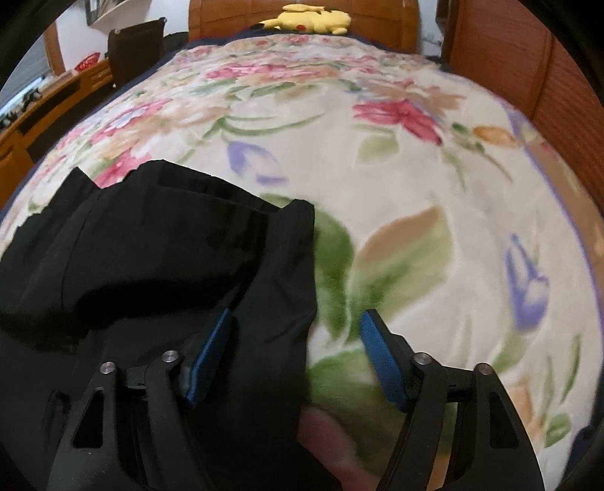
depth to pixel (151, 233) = 0.102m
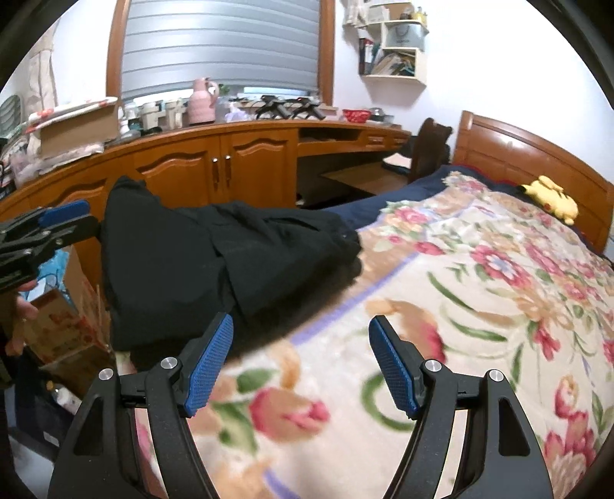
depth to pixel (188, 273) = 0.231m
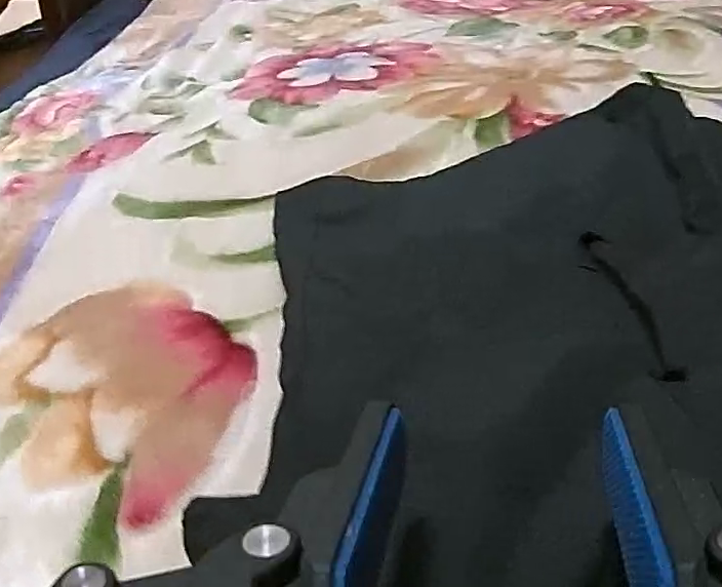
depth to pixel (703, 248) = 0.236m
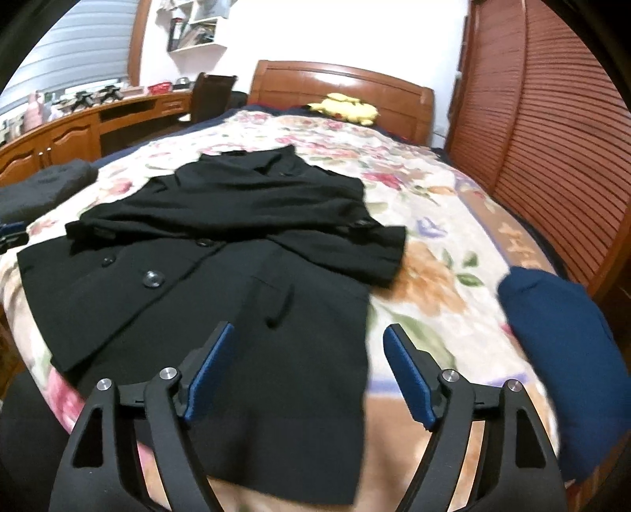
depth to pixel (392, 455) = 0.123m
